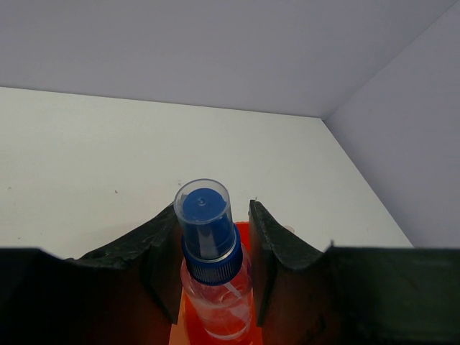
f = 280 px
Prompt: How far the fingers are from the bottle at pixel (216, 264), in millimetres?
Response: 52 millimetres

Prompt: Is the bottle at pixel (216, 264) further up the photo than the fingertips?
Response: no

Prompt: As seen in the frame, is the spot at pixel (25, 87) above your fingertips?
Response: yes

